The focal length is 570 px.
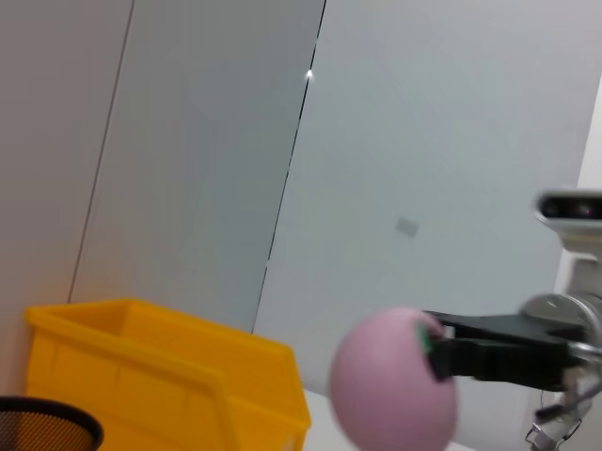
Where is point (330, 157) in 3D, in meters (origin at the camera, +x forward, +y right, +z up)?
(0.867, 0.055, 0.107)

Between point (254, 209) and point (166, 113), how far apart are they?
0.847ft

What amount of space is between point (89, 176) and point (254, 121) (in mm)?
297

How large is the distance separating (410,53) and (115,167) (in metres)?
0.49

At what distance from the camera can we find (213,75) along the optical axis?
2.134 ft

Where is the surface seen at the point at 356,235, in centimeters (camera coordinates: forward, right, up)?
(84.8, 9.1, -1.1)

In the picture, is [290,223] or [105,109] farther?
[290,223]

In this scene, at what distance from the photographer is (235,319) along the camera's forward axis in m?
0.84

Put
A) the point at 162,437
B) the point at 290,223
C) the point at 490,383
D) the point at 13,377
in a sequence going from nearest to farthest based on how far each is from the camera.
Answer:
the point at 162,437 < the point at 13,377 < the point at 490,383 < the point at 290,223

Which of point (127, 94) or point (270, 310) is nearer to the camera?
point (127, 94)

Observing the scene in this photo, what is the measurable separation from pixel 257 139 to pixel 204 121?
13.5cm

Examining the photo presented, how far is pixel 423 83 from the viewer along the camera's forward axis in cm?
82.5

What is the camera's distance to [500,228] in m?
0.78

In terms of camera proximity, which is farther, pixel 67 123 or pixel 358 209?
pixel 358 209

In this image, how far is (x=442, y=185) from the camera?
80.9cm

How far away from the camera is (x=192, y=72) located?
24.17 inches

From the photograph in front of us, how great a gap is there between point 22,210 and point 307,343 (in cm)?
51.0

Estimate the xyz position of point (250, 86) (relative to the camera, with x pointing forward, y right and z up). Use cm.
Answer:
(73.1, -5.6, 18.0)

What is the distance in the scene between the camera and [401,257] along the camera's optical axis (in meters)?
0.82

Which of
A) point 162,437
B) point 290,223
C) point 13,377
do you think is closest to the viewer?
point 162,437

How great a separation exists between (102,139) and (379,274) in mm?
458

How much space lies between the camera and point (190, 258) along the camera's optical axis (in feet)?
2.26

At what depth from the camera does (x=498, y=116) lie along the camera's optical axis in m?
0.79
